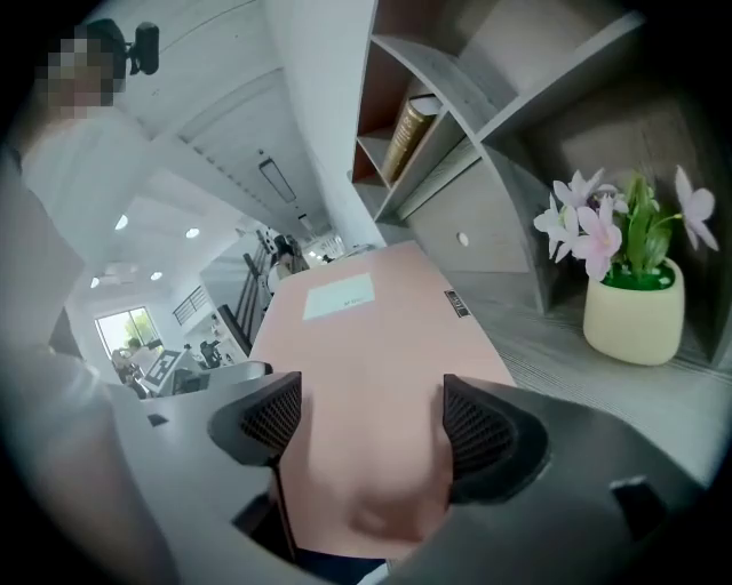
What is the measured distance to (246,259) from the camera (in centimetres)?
414.4

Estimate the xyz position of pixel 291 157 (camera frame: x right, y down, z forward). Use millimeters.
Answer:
(-1125, -2024, 2068)

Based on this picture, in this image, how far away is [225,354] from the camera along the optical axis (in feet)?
8.301

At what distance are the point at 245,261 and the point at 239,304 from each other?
5.320ft

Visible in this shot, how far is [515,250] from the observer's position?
32.2 centimetres

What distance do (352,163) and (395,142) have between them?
1.241 ft

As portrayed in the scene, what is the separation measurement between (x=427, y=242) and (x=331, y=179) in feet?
5.261

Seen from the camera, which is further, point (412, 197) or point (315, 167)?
point (315, 167)

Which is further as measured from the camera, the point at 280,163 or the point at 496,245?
the point at 280,163

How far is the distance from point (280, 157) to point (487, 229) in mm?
2832

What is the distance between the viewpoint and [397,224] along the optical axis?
29.82 inches

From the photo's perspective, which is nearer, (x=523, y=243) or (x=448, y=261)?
(x=523, y=243)

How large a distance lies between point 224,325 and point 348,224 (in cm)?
269.8

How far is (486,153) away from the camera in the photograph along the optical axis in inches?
6.18

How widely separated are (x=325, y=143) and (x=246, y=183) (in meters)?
1.747

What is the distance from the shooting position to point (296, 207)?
353.9cm

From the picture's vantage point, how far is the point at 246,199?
2.194 metres

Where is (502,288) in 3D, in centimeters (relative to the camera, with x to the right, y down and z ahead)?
(30.8, -0.9, 33.2)

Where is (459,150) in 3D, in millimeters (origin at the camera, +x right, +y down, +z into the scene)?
(201, -309, 285)

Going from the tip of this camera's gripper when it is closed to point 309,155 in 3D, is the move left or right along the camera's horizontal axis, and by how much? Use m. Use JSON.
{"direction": "left", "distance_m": 0.795}

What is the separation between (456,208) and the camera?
16.77 inches

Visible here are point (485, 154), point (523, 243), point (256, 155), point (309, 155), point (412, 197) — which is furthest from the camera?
point (309, 155)

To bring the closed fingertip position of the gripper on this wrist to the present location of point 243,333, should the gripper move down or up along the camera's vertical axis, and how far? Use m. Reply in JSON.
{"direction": "down", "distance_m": 0.690}

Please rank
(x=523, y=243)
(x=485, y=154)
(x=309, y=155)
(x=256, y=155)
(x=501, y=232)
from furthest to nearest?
1. (x=309, y=155)
2. (x=256, y=155)
3. (x=501, y=232)
4. (x=523, y=243)
5. (x=485, y=154)

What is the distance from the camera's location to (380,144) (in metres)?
0.422

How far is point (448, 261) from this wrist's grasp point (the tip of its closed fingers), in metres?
0.626

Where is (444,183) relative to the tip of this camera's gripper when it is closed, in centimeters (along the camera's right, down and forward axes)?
(21.6, -34.6, 28.9)
